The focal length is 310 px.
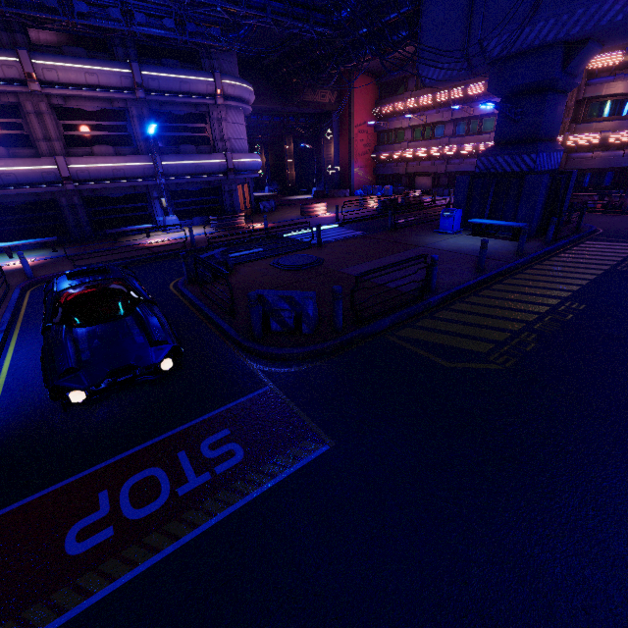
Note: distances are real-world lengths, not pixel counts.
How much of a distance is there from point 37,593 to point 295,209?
1141 inches

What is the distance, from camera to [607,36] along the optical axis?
1196 centimetres

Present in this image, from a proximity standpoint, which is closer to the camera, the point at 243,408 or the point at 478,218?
the point at 243,408

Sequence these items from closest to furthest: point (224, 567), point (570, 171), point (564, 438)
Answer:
point (224, 567)
point (564, 438)
point (570, 171)

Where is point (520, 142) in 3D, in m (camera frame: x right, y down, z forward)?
(9.54, -7.91, 14.51)

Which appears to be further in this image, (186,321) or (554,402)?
(186,321)

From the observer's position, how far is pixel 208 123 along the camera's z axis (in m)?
21.9

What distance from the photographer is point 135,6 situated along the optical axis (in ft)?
50.8

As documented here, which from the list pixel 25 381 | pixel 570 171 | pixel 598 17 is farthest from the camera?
pixel 570 171

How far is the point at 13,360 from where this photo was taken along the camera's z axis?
7227 millimetres

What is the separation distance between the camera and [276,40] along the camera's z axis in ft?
81.6

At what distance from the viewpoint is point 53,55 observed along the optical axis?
15.9m

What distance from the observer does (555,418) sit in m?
4.82

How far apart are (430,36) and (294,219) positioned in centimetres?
1272

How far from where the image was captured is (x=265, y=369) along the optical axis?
6395 mm

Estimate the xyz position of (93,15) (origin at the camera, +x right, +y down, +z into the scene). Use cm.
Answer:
(-1034, -1402, 1473)

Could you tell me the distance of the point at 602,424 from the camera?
4664 mm

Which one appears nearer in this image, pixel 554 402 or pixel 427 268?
pixel 554 402

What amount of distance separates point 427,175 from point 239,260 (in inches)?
1136

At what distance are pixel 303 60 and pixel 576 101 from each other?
21.1 m

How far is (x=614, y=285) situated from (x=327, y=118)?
3647cm

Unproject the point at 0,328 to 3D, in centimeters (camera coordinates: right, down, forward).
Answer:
(-841, 38, 842)

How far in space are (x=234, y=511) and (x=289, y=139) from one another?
4872 centimetres
